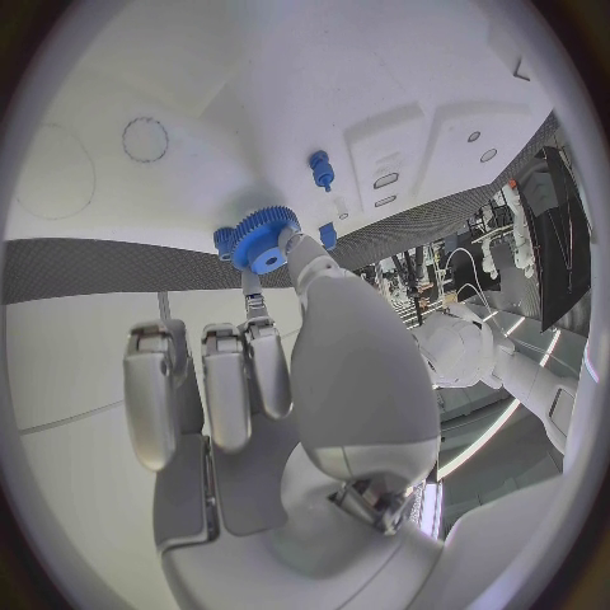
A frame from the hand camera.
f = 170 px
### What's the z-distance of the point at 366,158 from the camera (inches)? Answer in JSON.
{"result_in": 4.0}

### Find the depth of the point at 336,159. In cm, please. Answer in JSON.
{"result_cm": 10.5}

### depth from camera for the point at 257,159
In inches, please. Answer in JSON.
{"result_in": 3.5}

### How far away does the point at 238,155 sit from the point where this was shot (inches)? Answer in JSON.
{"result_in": 3.2}

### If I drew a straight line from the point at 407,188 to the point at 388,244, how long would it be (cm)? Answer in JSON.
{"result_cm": 26.3}

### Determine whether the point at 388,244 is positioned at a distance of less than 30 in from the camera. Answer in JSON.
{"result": true}

